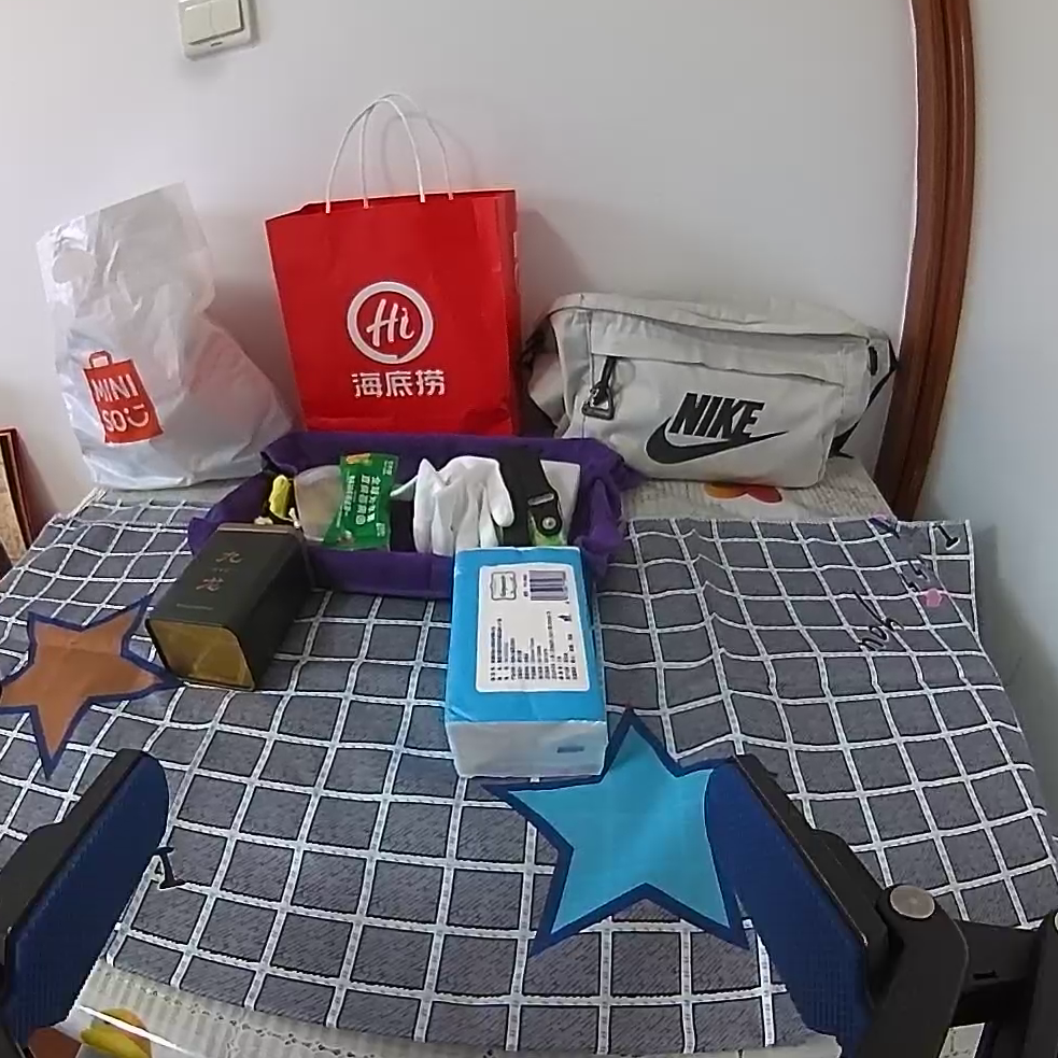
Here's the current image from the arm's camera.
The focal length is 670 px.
The width across the blue tissue pack at column 522, row 714 works out to nine centimetres.
The distance of the grey Nike pouch at column 749, row 393 from the blue paper star at column 630, row 835 is about forty-four centimetres.
The picture puts the blue paper star at column 630, row 835 at a depth of thirty-three centimetres.
The distance from the camera to the grey Nike pouch at column 749, row 393 comes out to fifty-seven centimetres.
Along the camera's viewing axis, the blue tissue pack at column 522, row 714 is thirty-five centimetres out.
